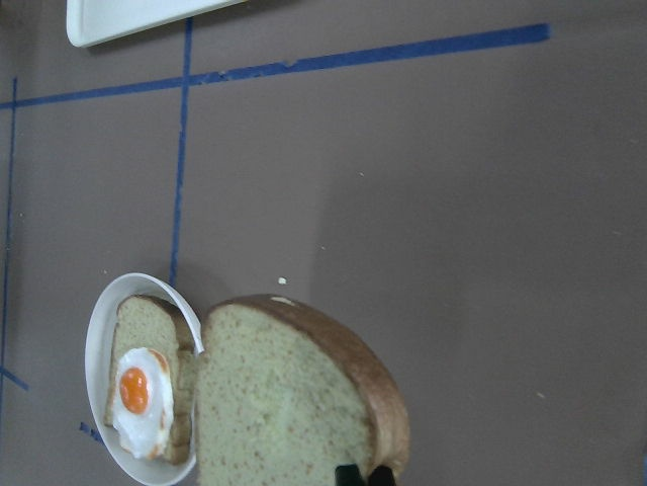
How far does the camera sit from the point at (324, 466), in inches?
About 6.1 in

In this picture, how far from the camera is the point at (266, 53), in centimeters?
About 38.9 cm

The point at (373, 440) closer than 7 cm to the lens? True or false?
False

